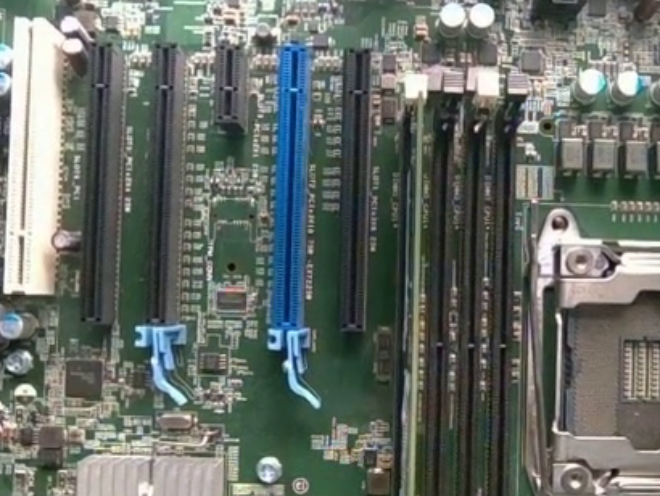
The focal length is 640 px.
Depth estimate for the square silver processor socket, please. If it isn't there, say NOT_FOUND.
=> 19.8 cm
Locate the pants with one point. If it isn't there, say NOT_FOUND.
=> NOT_FOUND
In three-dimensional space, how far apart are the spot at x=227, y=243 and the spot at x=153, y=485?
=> 8.1 cm
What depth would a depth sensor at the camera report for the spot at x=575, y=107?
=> 21.0 cm
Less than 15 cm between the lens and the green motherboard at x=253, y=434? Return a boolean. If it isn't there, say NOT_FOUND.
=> false
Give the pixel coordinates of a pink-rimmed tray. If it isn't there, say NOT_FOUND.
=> NOT_FOUND
